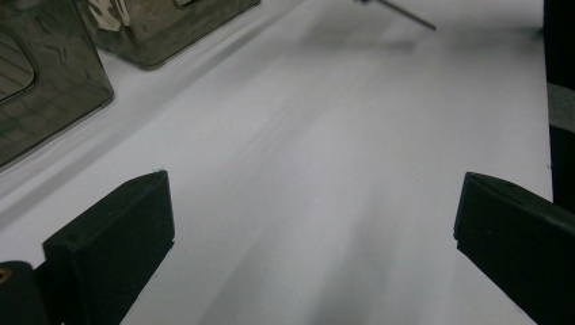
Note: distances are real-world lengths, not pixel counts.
what is distance between point x=106, y=117 and point x=412, y=217
18.6 cm.
What's the length of the vector from point x=398, y=268 to point x=364, y=77?
14.7 cm.
Which one is closer up, point x=434, y=187 or point x=364, y=77?
Point x=434, y=187.
Give me the depth of point x=299, y=31.
26.2 cm.
